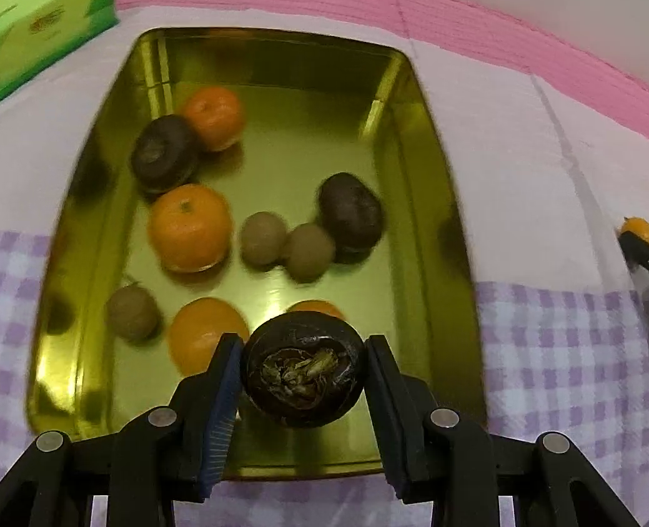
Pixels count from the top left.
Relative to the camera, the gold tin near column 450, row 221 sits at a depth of 17 cm.
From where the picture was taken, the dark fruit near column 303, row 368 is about 10 cm away.
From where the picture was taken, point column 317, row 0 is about 31 cm away.
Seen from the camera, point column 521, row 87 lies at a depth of 32 cm.
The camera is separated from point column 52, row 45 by 21 cm.
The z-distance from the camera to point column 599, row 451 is 18 cm.
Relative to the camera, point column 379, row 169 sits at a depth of 23 cm.
